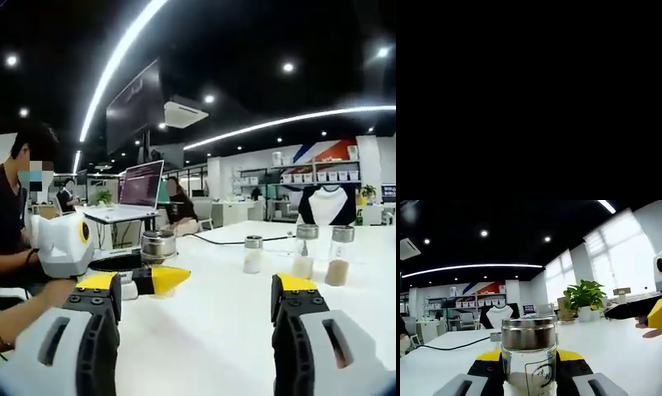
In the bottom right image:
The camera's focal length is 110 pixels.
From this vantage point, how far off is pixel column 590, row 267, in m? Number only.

2.51

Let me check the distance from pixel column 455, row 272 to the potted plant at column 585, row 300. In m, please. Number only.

5.28

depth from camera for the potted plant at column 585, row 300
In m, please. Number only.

0.84

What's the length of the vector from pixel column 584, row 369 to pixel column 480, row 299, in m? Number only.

5.36

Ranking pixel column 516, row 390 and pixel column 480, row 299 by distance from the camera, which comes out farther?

pixel column 480, row 299

